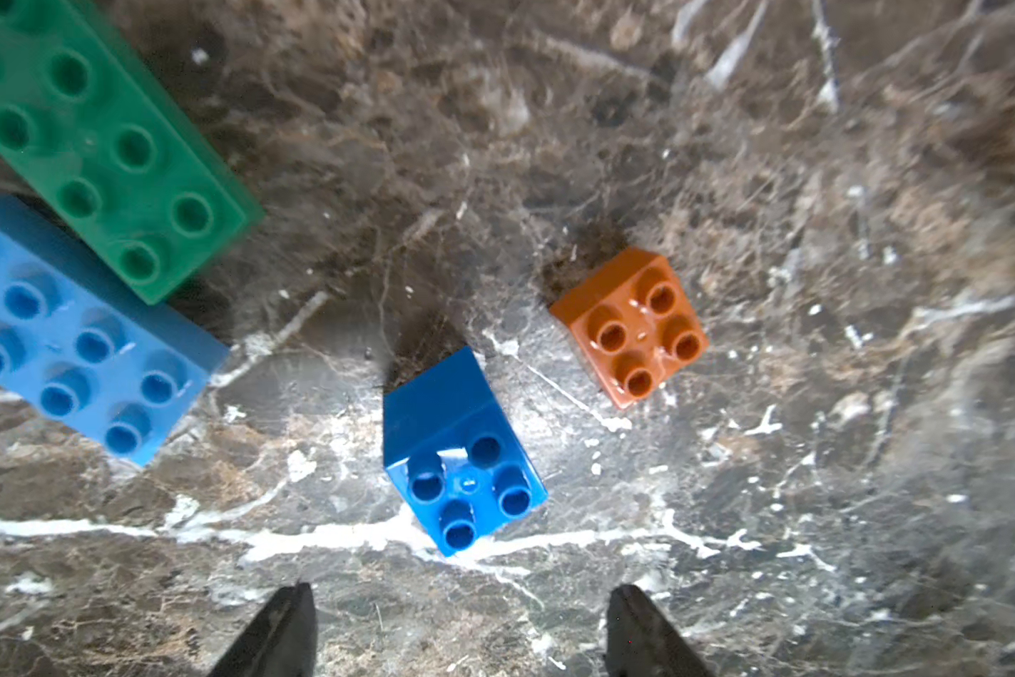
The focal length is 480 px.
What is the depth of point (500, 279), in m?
0.146
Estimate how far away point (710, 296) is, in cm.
15.8
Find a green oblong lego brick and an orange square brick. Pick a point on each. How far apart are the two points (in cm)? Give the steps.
Green oblong lego brick: at (17, 50), depth ~ 9.6 cm
Orange square brick: at (630, 320), depth ~ 13.4 cm
Offset across the image ~ 14.5 cm
Depth offset = 13.4 - 9.6 = 3.8 cm
Distance = sqrt(offset across the image**2 + depth offset**2) = sqrt(14.5**2 + 3.8**2) = 15.0 cm
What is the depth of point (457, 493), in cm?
12.0
